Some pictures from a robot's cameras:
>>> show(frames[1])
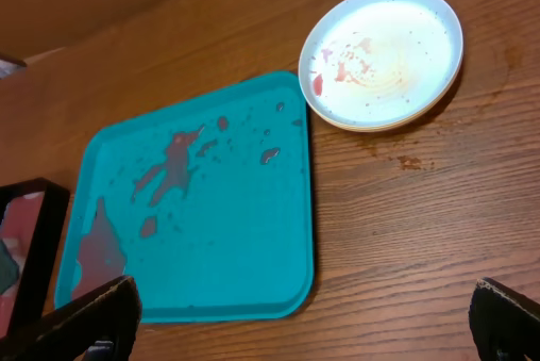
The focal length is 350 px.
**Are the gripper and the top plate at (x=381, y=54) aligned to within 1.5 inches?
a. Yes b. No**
b. No

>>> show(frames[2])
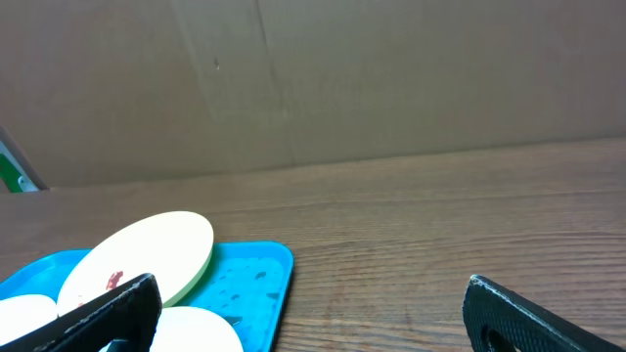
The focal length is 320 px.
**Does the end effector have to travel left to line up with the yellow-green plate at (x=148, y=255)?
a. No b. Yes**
b. Yes

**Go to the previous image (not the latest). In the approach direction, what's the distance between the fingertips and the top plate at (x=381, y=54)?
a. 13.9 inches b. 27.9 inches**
a. 13.9 inches

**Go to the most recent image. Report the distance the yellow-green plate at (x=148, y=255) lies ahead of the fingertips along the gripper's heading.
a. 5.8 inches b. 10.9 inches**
b. 10.9 inches

